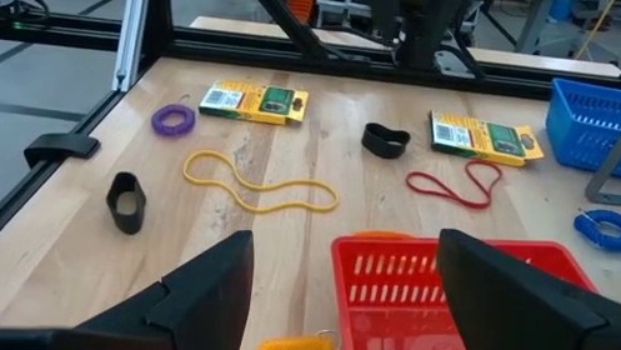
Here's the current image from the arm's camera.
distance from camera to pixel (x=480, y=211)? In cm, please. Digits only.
37.1
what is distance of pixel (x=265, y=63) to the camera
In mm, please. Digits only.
564
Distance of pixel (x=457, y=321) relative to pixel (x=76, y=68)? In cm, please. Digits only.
269.3
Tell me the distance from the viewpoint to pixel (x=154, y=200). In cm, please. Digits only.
34.1
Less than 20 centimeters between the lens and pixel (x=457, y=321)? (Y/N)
Y
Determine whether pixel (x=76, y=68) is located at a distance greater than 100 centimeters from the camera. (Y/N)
Y
